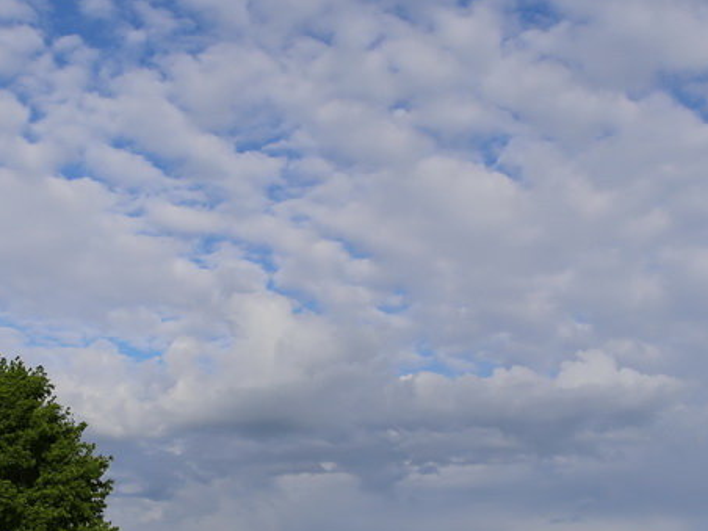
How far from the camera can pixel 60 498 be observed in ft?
129

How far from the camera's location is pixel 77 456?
4193 cm

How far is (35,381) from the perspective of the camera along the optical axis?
4299cm

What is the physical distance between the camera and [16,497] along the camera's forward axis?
37.7 meters
